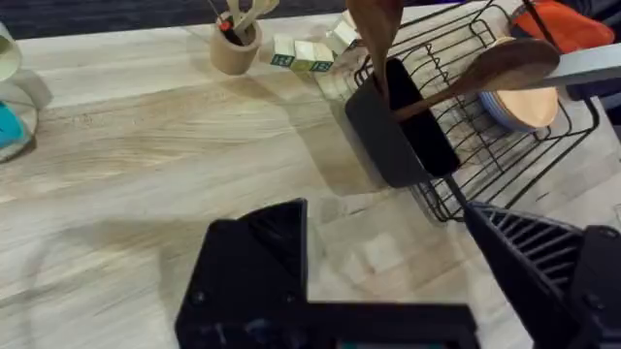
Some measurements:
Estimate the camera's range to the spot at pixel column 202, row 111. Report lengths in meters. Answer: 0.46 m
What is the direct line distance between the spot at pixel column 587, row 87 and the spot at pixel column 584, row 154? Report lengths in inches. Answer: 6 in
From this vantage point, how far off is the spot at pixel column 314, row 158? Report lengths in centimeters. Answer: 50 cm
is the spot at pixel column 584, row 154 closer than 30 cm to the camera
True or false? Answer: false
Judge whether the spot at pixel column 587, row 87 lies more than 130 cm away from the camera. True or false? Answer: false
